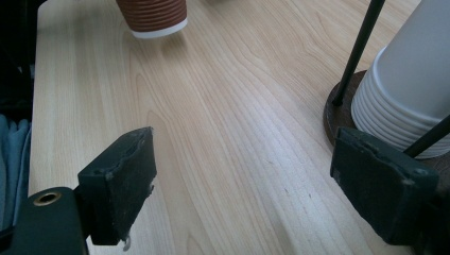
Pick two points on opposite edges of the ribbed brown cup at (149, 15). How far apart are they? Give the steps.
True size ~ 6.2 cm
Opposite edges: (123, 15), (186, 15)
Size in the image = 186 - 123 = 63 px
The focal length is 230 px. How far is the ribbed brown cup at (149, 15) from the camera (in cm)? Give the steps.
Distance = focal length * true size / size in the image = 230 * 6.2 / 63 = 22.6 cm
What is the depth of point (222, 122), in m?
0.22
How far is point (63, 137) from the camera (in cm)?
23.4
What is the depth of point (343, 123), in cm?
18.7
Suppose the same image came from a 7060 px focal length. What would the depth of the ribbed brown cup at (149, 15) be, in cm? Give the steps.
Distance = focal length * true size / size in the image = 7060 * 6.2 / 63 = 694.8 cm
